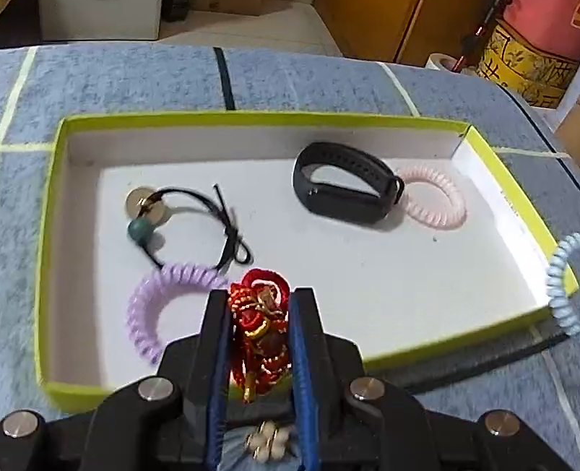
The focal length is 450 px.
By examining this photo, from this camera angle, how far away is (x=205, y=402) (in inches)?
2.92

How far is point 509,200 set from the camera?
10.89 inches

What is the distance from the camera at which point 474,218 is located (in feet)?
0.940

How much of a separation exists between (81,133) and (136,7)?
3.818 feet

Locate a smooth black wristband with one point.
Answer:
(345, 183)

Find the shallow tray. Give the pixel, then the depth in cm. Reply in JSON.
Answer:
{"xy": [514, 194], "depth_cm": 27.2}

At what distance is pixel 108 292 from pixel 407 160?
218mm

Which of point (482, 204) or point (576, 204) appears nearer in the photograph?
point (482, 204)

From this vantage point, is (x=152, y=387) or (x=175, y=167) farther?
(x=175, y=167)

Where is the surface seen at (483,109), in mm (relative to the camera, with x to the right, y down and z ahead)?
(189, -117, 388)

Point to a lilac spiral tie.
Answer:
(165, 292)

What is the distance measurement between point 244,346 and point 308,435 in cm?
4.1

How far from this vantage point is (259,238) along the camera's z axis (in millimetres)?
233

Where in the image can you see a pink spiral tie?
(435, 197)

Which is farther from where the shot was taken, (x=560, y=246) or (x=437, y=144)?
(x=437, y=144)

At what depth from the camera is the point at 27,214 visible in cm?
20.5

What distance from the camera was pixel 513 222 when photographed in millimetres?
275

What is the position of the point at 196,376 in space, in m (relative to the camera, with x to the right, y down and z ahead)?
(-0.017, 0.027, 0.081)

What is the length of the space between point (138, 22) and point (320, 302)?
1.275 meters

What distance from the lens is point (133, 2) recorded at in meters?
1.128

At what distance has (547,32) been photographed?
2.800 ft
